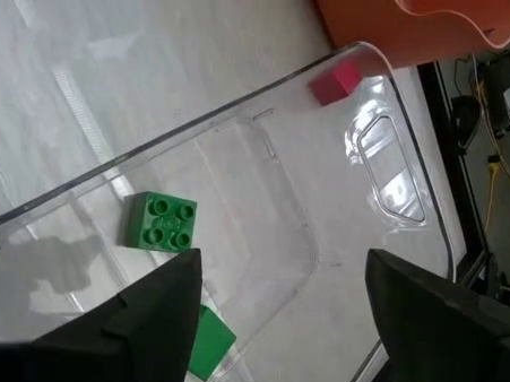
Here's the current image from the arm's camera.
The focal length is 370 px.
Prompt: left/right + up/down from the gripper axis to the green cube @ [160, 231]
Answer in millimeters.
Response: Left by 65 millimeters, then down by 34 millimeters.

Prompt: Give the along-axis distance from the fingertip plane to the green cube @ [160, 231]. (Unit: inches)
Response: 3.9 inches.

